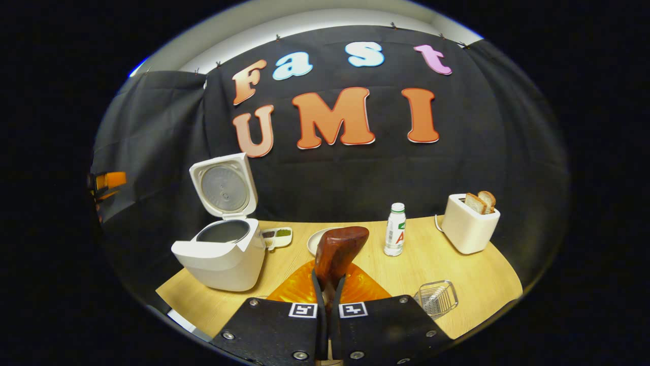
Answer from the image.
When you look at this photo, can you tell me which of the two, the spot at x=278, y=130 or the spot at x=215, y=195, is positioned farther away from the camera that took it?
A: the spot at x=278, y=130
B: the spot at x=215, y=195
A
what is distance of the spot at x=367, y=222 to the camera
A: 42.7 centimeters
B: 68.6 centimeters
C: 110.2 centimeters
B
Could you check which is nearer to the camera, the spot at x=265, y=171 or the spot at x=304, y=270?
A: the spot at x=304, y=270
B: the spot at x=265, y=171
A
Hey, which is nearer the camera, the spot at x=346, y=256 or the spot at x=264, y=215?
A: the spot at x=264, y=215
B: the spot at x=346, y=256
B
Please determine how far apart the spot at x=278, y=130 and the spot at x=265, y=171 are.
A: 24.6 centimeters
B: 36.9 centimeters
A
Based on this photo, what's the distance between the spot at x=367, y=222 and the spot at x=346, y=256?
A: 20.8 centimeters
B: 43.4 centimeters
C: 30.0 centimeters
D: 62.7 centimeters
D
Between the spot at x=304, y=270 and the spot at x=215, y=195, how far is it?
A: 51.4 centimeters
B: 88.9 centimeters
A
